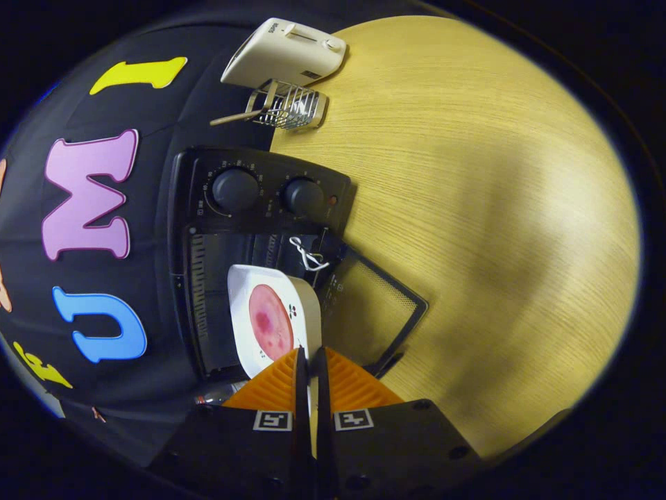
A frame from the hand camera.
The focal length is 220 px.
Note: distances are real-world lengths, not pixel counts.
From the spot at pixel (447,262) to the spot at pixel (337,119) it is 254 millimeters.
The spot at pixel (337,119) sits 262 millimeters from the camera.
From where the picture was taken, the spot at pixel (361,246) is about 243 millimeters away.
The spot at pixel (447,262) has a depth from the camera of 185 millimeters.
The segment joining the spot at pixel (369,303) and the spot at pixel (361,246) has a length of 71 millimeters.
From where the picture was taken, the spot at pixel (310,271) is about 229 millimeters away.
The actual distance between the spot at pixel (310,271) and the spot at pixel (327,269) is close to 19 millimeters.
